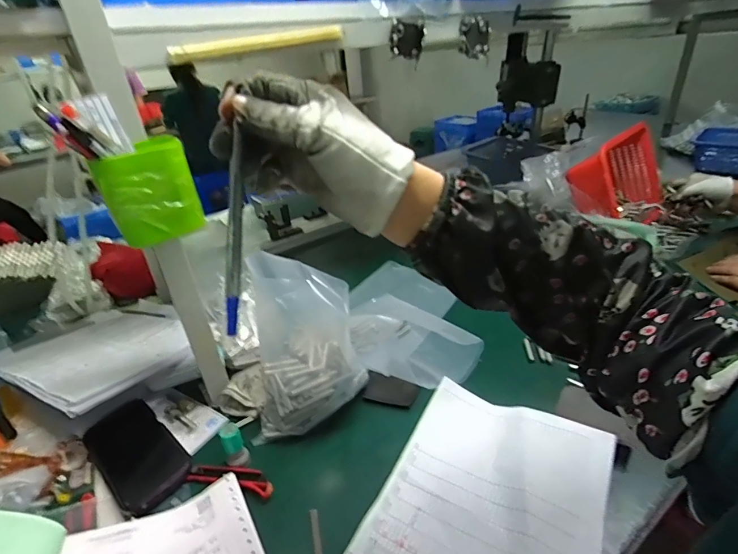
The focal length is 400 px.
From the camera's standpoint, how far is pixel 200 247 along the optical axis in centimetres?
67.8

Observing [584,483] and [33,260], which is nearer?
[584,483]

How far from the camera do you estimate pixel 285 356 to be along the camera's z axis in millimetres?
525

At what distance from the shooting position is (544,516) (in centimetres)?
39.4

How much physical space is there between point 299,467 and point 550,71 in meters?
1.304

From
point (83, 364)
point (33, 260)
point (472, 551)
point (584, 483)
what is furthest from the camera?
point (33, 260)

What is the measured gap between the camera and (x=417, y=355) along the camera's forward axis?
23.98 inches

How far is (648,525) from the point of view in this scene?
39.5cm

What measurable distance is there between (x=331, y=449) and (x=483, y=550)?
0.215 metres

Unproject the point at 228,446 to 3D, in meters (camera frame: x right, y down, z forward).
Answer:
(-0.159, 0.192, 0.455)

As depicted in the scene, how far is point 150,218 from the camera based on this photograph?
0.362 metres

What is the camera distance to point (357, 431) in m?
0.537

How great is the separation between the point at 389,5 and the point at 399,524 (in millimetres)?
582

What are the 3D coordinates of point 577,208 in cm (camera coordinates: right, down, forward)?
(47.1, -15.6, 90.7)

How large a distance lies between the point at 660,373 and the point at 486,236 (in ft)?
0.404

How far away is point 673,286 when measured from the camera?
25.5 centimetres

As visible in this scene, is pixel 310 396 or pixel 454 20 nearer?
pixel 310 396

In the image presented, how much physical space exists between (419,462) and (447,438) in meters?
0.046

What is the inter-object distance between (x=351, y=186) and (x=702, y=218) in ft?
3.613

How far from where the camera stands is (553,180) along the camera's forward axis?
2.987 feet

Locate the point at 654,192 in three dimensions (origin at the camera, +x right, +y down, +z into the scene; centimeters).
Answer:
(76.4, -22.7, 107.5)

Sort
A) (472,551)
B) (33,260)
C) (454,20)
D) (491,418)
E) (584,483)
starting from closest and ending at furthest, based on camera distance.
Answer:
(472,551), (584,483), (491,418), (454,20), (33,260)

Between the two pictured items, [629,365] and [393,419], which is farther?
[393,419]
